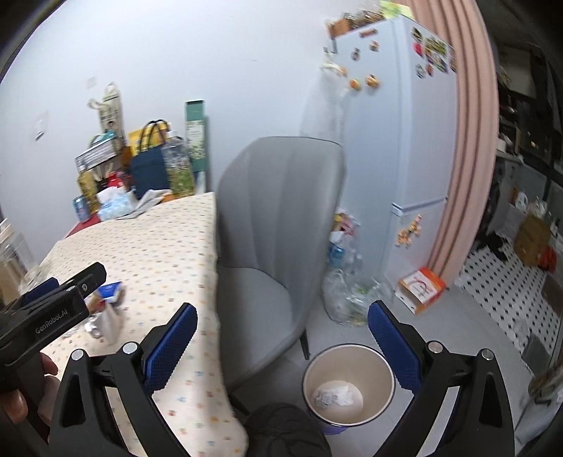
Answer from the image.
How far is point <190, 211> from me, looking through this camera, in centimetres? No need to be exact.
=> The camera is 56 centimetres from point <190, 211>.
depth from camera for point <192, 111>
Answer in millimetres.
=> Around 811 millimetres.
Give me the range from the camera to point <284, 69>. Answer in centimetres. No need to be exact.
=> 86 centimetres or so.
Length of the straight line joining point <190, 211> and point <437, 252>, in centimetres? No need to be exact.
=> I get 136 centimetres.
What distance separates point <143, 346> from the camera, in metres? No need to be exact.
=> The camera is 0.07 metres from point <143, 346>.
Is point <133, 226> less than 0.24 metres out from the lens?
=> No.
